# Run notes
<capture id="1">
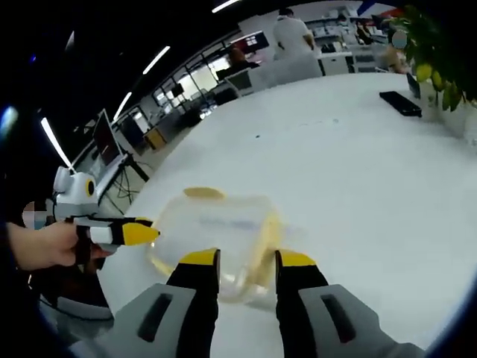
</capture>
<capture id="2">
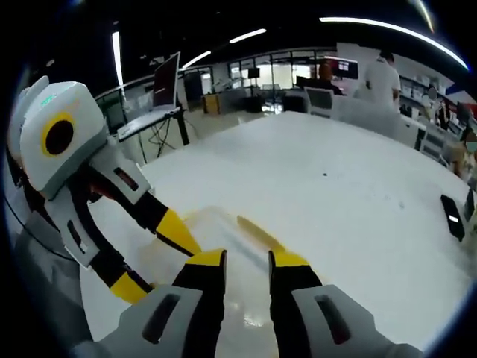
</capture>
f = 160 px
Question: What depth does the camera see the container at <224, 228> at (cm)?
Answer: Around 24.7 cm.

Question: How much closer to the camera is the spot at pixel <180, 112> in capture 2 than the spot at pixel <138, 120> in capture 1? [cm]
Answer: 375.9 cm.

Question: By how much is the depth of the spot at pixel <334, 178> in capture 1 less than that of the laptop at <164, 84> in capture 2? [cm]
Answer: 33.2 cm.

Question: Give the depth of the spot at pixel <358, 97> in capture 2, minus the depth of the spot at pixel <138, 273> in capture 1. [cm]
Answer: 182.3 cm.

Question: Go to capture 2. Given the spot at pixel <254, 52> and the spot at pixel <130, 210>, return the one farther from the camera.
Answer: The spot at pixel <254, 52>.

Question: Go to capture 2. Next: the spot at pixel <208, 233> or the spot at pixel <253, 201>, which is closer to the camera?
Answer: The spot at pixel <208, 233>.

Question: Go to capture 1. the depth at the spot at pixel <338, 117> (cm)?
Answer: Around 31.8 cm.

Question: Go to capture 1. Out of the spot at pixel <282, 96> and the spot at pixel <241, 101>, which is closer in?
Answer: The spot at pixel <282, 96>.

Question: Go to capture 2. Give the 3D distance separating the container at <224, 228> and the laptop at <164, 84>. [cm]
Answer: Around 68.0 cm.

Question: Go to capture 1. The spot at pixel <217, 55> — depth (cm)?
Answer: Around 395.4 cm.

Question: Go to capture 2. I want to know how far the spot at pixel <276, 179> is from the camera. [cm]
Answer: Around 34.1 cm.

